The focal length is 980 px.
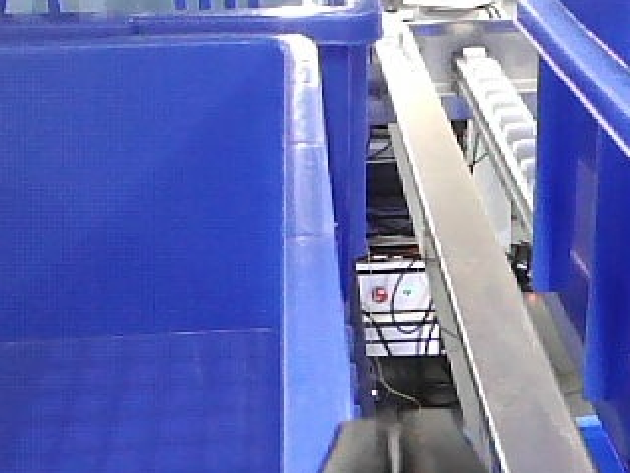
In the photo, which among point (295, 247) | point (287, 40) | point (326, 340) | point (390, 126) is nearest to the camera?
point (326, 340)

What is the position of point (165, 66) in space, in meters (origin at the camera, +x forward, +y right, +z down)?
(0.448, -0.067, -0.076)

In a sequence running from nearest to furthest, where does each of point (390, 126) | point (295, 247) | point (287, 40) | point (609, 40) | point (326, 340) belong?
1. point (326, 340)
2. point (295, 247)
3. point (287, 40)
4. point (609, 40)
5. point (390, 126)

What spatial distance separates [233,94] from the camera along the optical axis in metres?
0.452

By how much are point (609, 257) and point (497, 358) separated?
0.085 meters

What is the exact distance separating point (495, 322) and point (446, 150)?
22.7 centimetres

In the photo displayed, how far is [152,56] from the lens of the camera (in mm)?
446

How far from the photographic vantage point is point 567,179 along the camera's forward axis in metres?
0.472

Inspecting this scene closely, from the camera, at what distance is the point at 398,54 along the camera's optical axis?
35.45 inches

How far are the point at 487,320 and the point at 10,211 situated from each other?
0.776ft

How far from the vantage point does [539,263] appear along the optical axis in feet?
1.716

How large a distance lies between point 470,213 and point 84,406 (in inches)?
10.23

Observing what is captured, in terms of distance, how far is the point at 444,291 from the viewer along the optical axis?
53.6 centimetres

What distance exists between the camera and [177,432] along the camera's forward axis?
1.438 ft

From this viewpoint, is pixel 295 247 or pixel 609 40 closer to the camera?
pixel 295 247

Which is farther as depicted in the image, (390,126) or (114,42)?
(390,126)

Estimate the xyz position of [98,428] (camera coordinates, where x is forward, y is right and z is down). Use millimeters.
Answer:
(445, -96, 85)

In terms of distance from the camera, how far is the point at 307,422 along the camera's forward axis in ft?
0.662

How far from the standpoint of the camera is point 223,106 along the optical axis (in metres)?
0.455

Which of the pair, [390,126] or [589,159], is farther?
[390,126]

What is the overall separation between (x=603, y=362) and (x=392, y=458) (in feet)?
1.094

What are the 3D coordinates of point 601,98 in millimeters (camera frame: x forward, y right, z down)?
(360, 107, -52)

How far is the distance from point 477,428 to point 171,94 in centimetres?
20.5
